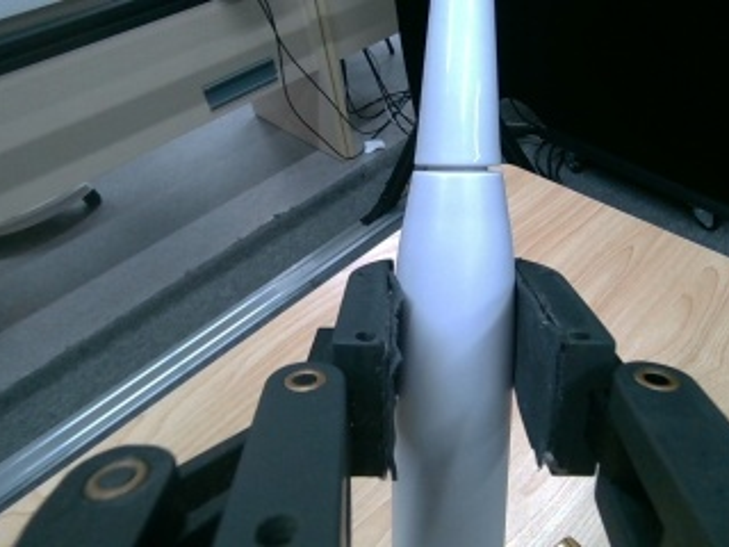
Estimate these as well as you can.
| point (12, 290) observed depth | 5 feet |
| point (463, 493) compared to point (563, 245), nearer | point (463, 493) |
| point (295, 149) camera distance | 6 feet |
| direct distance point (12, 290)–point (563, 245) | 5 feet |
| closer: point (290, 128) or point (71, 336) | point (71, 336) |
